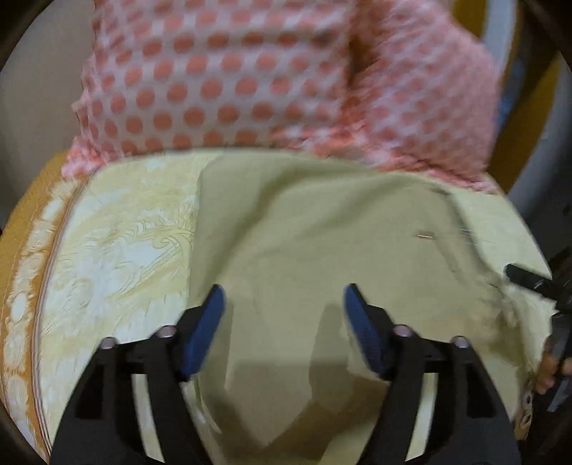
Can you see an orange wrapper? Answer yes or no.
No
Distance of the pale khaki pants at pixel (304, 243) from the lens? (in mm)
170
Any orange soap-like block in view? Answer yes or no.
No
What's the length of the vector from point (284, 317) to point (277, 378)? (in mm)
42
